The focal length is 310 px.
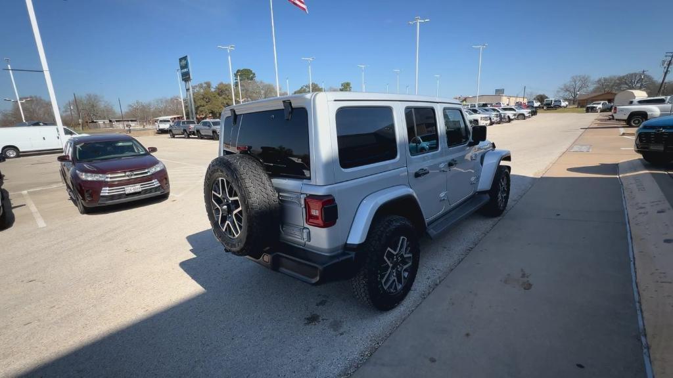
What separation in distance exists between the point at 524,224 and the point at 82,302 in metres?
5.77

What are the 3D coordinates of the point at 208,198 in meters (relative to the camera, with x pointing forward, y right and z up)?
(2.96, -1.20, -0.09)

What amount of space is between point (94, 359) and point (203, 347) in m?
0.83

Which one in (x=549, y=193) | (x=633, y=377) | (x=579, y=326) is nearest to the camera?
(x=633, y=377)

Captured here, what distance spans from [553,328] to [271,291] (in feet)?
8.41

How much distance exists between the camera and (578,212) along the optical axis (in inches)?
204

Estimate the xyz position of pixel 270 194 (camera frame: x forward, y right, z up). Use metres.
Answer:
(2.53, -0.53, -0.05)

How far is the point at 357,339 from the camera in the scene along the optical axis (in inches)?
99.7

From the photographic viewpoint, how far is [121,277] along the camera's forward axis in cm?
379

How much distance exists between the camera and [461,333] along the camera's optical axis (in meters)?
2.51

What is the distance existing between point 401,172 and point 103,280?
3673 mm

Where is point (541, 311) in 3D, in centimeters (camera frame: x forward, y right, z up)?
(273, 178, -107)

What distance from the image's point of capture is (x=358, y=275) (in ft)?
8.61

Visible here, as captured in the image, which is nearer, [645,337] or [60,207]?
[645,337]

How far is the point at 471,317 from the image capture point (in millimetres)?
2693

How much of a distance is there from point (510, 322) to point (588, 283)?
1.20 m

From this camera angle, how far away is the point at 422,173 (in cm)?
325

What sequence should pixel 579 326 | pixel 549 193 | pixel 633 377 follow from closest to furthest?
pixel 633 377 → pixel 579 326 → pixel 549 193

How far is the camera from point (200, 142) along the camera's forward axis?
24453 mm

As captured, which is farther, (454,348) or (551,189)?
(551,189)

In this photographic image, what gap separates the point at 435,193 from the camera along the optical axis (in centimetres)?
356

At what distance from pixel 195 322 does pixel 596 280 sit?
3929mm
